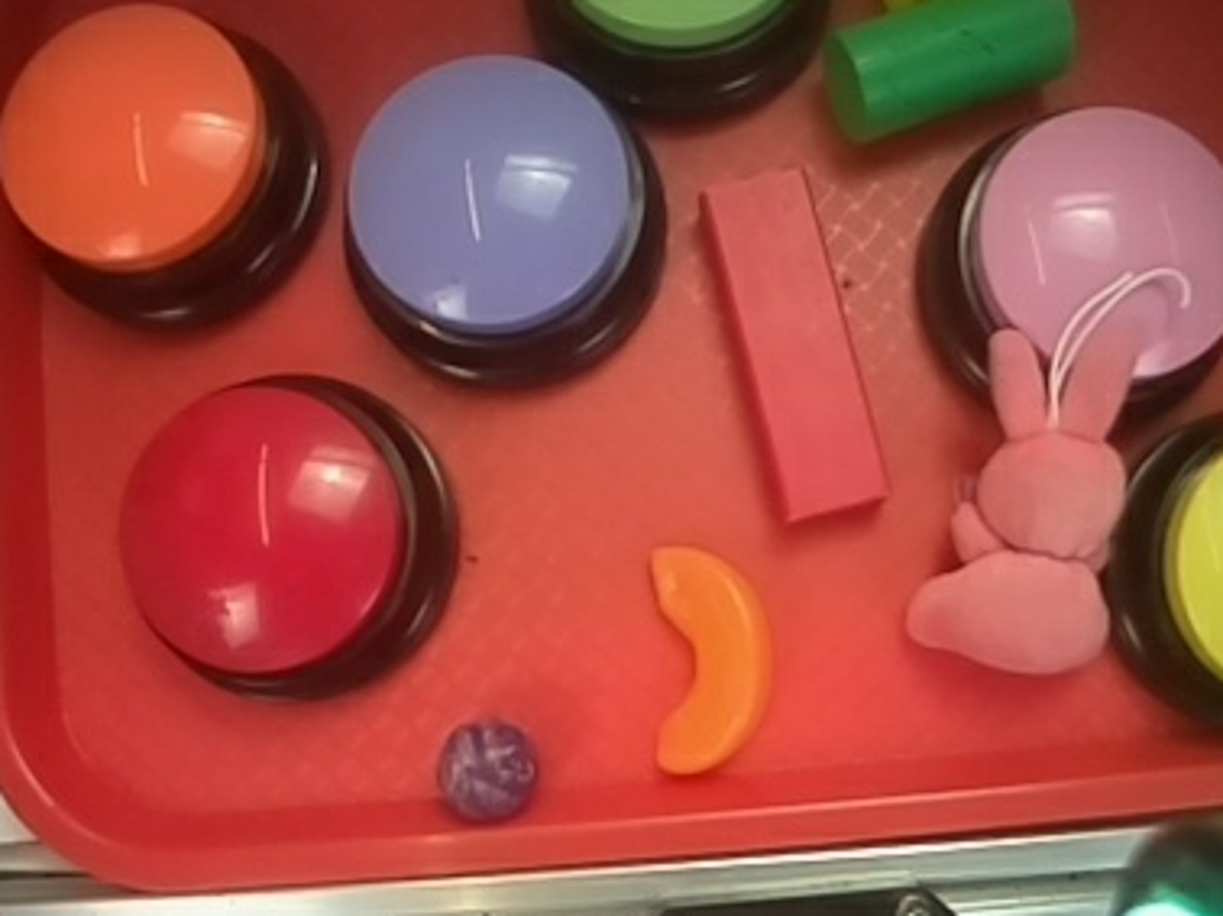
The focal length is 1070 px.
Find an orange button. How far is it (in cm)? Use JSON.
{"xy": [131, 137], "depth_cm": 26.4}
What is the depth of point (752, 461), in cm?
29.6
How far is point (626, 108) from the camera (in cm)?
29.4
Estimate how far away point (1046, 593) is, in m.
0.26
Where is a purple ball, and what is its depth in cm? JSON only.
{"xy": [490, 768], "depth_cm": 27.2}
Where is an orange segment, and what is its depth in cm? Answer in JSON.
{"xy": [710, 655], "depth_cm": 28.6}
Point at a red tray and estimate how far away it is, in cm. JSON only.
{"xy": [27, 762], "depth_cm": 27.7}
